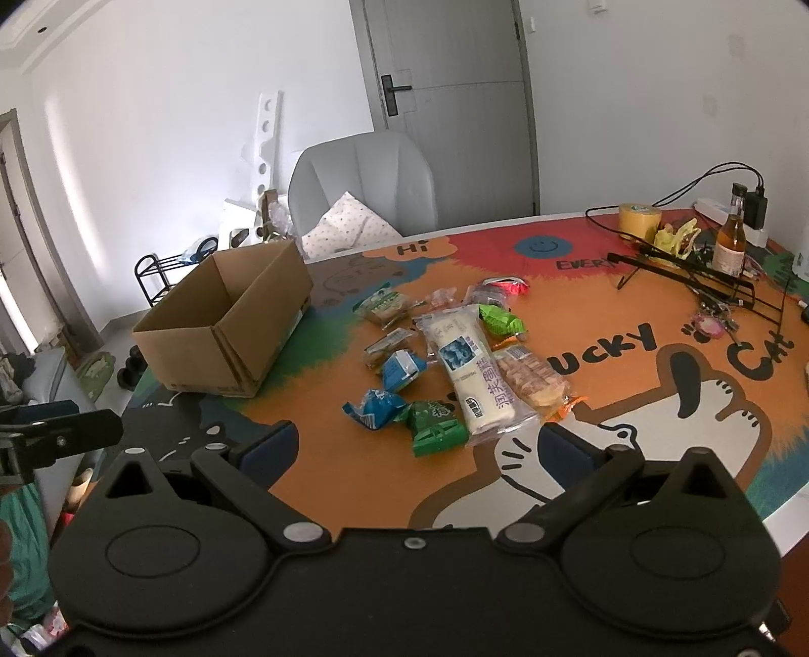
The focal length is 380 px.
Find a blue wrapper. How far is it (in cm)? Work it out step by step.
Position in the image: (374, 407)
Edges: (354, 420), (399, 395)
Size in pixels = sqrt((399 - 354)^2 + (420 - 395)^2) = 51 px
Actual size ≈ 4.5 cm
Depth = focal length * actual size / size in pixels = 380 * 4.5 / 51 = 33.5 cm
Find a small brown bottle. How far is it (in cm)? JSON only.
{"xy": [728, 248], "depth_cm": 39.7}
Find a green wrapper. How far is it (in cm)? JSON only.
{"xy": [435, 427], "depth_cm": 28.4}
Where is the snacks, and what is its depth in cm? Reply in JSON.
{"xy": [445, 349], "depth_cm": 33.7}
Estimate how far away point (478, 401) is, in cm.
29.5
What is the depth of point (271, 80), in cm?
155.1
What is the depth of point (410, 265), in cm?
58.8
